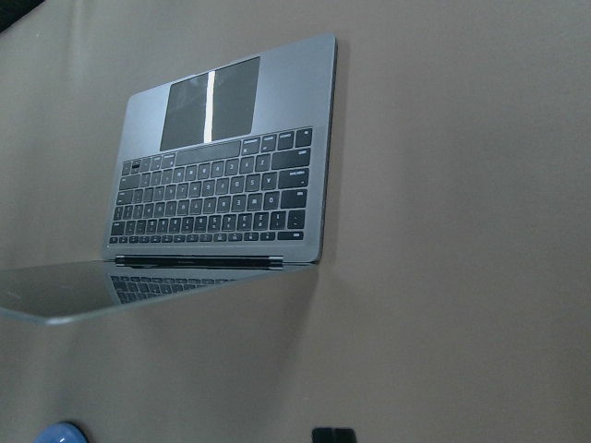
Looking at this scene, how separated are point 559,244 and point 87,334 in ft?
1.672

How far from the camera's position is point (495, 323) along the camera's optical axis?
0.269 metres

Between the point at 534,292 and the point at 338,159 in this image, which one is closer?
the point at 534,292

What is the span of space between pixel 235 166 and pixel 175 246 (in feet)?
0.356

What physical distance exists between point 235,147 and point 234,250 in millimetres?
107

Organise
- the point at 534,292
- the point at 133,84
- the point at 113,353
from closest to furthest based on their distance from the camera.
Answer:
the point at 534,292, the point at 113,353, the point at 133,84

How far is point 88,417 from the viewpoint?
48.5 centimetres

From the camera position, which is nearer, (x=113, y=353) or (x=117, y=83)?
(x=113, y=353)

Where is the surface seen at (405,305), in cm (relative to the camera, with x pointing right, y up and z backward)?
(7.8, -6.1, -30.4)

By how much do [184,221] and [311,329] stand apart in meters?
0.191

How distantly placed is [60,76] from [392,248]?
0.711 meters

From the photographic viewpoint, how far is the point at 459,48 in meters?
0.326

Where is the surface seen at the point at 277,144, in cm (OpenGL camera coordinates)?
(-1.8, 7.1, -40.0)

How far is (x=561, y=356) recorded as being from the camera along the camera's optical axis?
9.65 inches

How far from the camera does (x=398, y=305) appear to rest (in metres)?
0.307

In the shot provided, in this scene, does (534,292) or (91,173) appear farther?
(91,173)

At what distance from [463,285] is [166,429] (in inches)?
12.26

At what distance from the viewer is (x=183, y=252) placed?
1.453 feet

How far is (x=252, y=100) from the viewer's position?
1.425 feet

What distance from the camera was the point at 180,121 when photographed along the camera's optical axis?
19.68 inches

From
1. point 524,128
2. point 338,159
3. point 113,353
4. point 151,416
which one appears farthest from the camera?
point 113,353

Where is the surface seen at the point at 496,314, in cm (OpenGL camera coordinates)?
(12.6, -6.0, -27.0)

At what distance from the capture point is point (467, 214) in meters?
0.294
